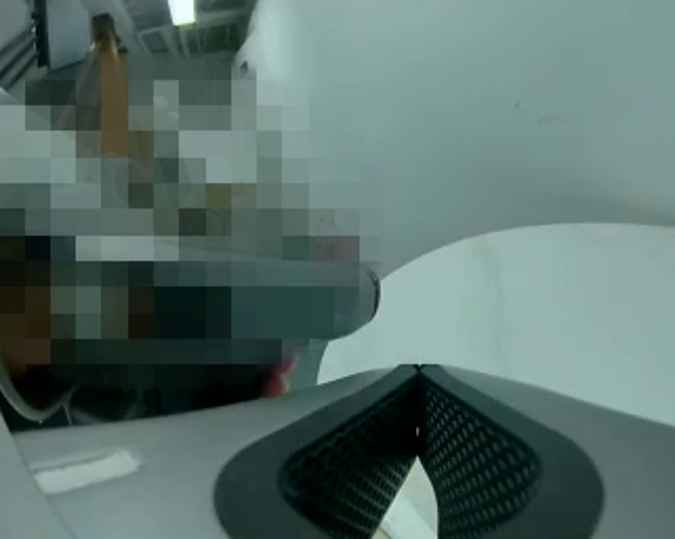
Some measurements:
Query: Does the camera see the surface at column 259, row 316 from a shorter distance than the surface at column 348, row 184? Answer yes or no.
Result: yes
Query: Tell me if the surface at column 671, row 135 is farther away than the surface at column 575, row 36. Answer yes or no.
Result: no
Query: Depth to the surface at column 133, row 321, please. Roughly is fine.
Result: 9 cm
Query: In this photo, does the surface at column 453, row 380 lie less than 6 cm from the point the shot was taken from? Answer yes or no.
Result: no
